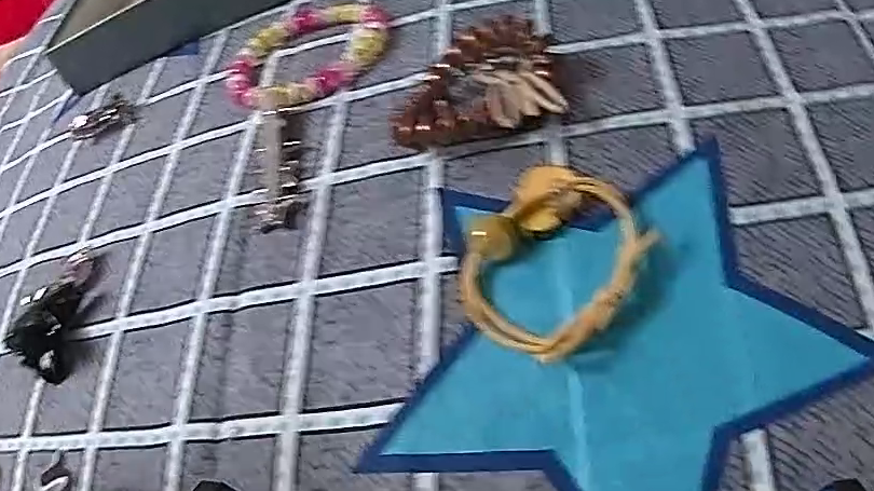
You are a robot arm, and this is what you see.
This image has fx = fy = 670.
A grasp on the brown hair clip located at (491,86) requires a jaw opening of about 53 mm.
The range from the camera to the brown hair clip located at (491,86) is 205 mm.
